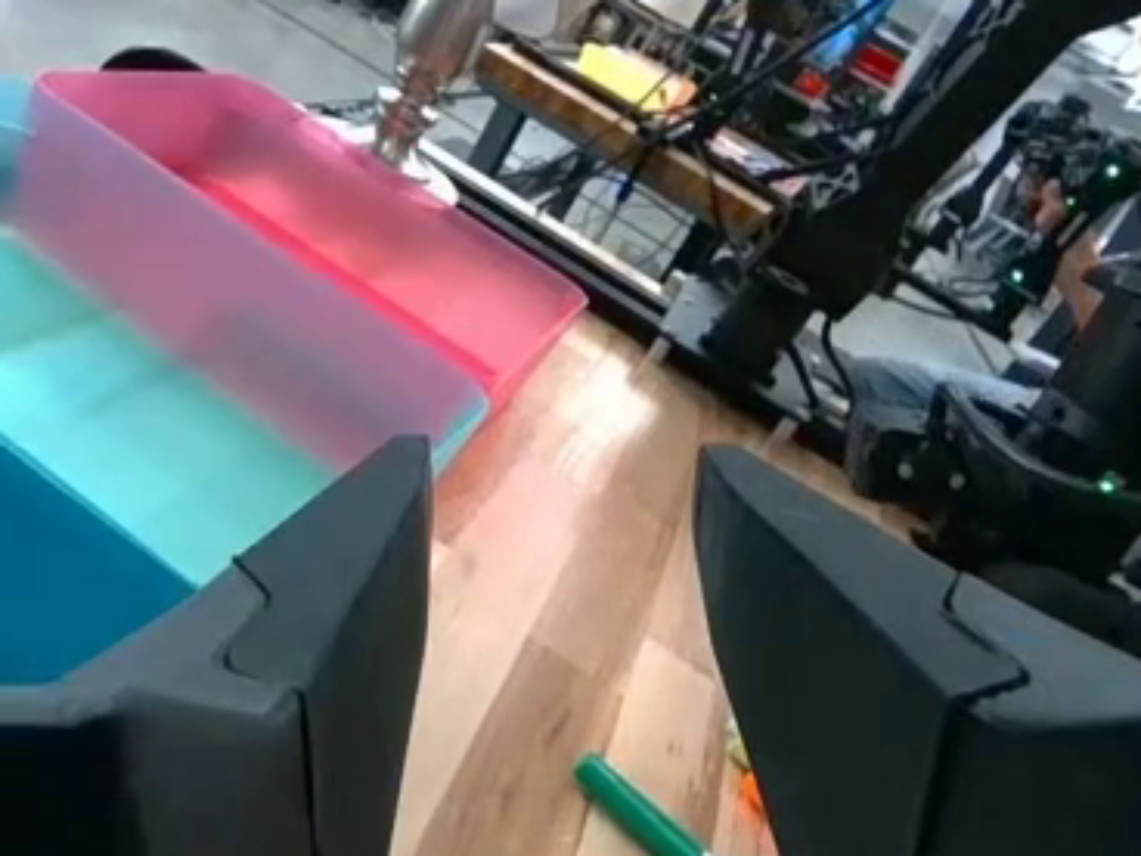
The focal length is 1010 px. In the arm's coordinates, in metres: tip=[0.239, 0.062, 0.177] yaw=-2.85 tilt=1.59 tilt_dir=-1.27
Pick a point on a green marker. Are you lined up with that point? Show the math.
Green marker: pixel (624, 804)
Going straight down, the gripper lands: below the image
Error right in the image ~ 0.121 m
Error up in the image ~ 0.160 m
Image right, in the arm's axes = (cos(yaw), sin(yaw)) = (cos(-2.85), sin(-2.85)) = (-0.958, -0.287)
Image up, in the arm's axes = (-sin(yaw), cos(yaw)) = (0.287, -0.958)
Move = error right * image right + error up * image up = 0.121 * (-0.958, -0.287) + 0.160 * (0.287, -0.958) = (-0.070, -0.188) m
New position = tip + move = (0.239, 0.062) + (-0.070, -0.188) = (0.169, -0.126) m
Distance to move = sqrt((-0.070)**2 + (-0.188)**2) = 0.201 m
Lined up (within 0.02 m)? 0.201 >= 0.02, so no
